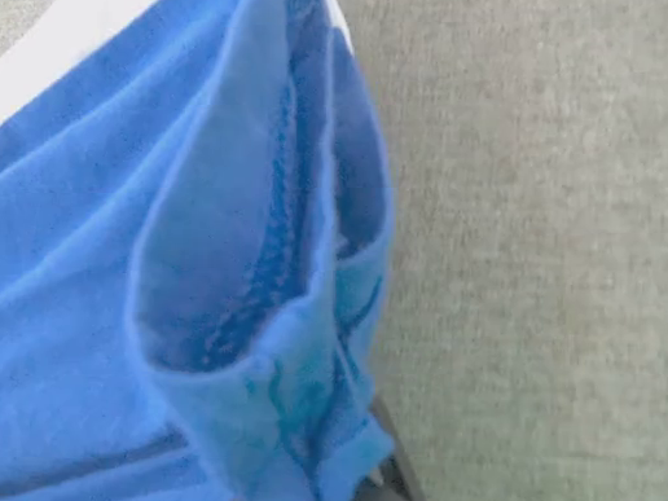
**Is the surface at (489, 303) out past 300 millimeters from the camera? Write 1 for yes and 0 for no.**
0

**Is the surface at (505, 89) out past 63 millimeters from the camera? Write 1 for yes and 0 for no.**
1

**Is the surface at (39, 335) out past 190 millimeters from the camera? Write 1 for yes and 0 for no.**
0

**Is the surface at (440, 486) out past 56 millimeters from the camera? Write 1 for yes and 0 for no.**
1

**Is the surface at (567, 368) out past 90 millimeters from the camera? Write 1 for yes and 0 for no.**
1

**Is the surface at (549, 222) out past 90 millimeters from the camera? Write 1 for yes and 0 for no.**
1

